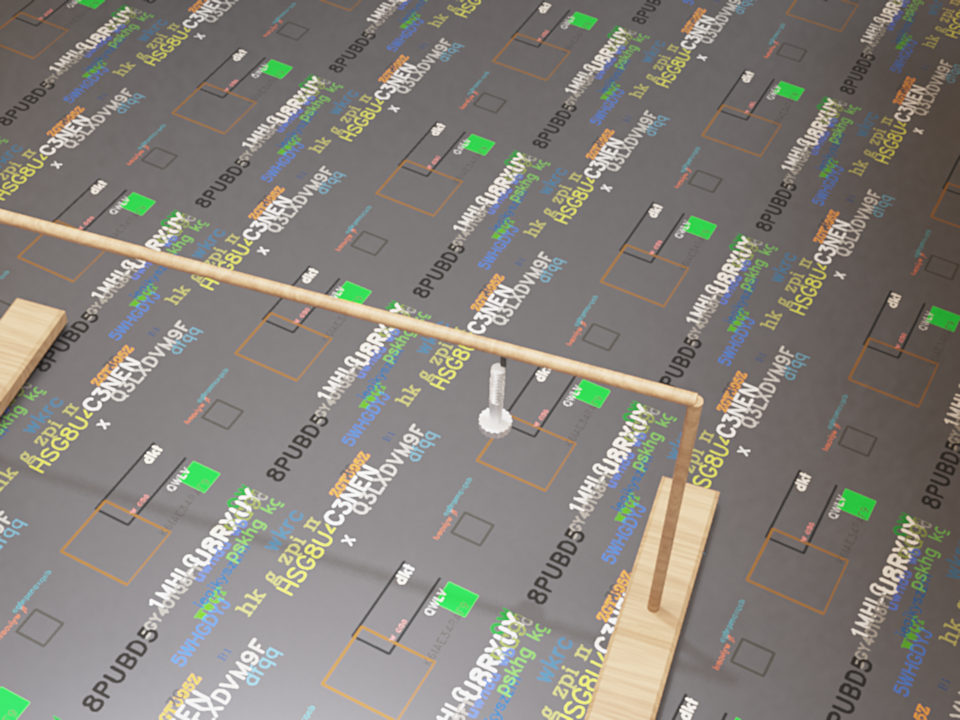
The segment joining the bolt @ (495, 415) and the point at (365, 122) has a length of 14.9 inches.
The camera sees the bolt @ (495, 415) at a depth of 26.3 inches.
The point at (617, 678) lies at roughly 28.2 inches from the camera.
